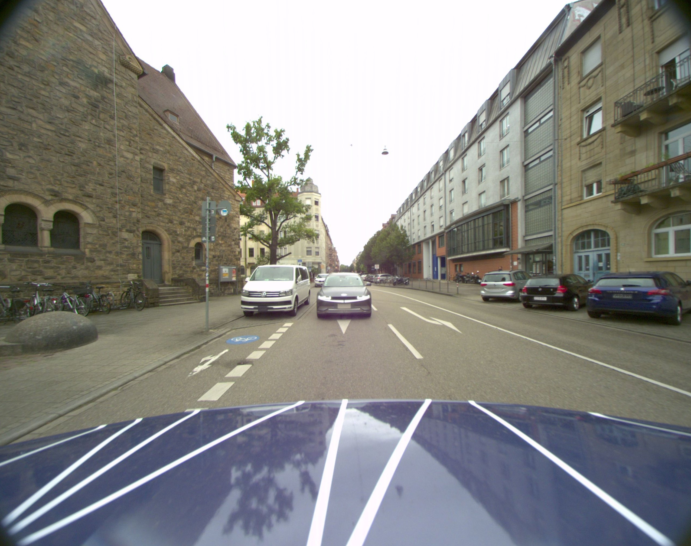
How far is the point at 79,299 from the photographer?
7.99m

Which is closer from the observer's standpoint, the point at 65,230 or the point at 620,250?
the point at 65,230

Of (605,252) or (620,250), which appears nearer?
(620,250)

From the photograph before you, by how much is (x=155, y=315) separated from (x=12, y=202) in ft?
17.6

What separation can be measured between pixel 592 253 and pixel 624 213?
3.34 metres

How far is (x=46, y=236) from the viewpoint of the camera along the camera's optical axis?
8674mm

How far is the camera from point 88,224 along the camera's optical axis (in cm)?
958

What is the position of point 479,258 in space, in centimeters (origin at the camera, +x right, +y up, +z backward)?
(1431, 152, -2642)

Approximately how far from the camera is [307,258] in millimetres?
51569

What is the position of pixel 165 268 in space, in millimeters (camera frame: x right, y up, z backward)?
(-9526, 211, -13053)

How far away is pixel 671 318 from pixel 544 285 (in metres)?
4.34

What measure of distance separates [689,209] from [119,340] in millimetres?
20389

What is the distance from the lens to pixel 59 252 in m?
9.12

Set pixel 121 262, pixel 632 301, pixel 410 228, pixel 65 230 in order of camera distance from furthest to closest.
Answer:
pixel 410 228, pixel 121 262, pixel 65 230, pixel 632 301

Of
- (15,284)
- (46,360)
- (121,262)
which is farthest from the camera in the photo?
(121,262)

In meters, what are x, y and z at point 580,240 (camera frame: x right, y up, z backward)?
(14.83, 2.05, -15.61)

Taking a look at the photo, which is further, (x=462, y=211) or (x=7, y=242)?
(x=462, y=211)

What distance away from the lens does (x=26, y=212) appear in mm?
8446

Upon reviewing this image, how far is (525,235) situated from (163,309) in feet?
81.0

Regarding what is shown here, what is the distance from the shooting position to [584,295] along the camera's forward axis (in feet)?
25.6

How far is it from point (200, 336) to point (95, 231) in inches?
296

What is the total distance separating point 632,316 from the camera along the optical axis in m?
6.89

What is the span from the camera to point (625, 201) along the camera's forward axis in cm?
1135
